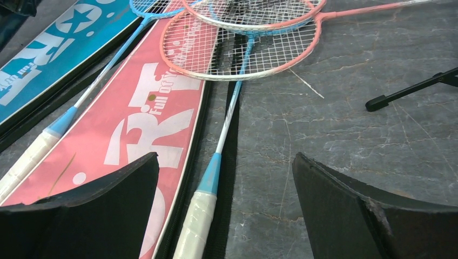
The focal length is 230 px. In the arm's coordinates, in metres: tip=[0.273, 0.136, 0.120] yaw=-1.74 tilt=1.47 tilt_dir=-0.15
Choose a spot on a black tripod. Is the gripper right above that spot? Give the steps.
Black tripod: at (445, 77)
Where the gripper would land: (246, 204)
Error right in the picture ≈ 0.221 m
Error up in the picture ≈ 0.114 m
Picture right, in the arm's axes = (cos(yaw), sin(yaw)) = (cos(-1.74), sin(-1.74)) = (-0.168, -0.986)
Picture up, in the arm's axes = (-sin(yaw), cos(yaw)) = (0.986, -0.168)
Move = error right · picture right + error up · picture up = 0.221 · (-0.168, -0.986) + 0.114 · (0.986, -0.168) = (0.075, -0.237) m
New position = tip + move = (0.273, 0.136) + (0.075, -0.237) = (0.348, -0.101) m
Length of the move = √(0.075² + (-0.237)²) = 0.249 m
Lined up (within 0.02 m)? 0.249 ≥ 0.02, so no
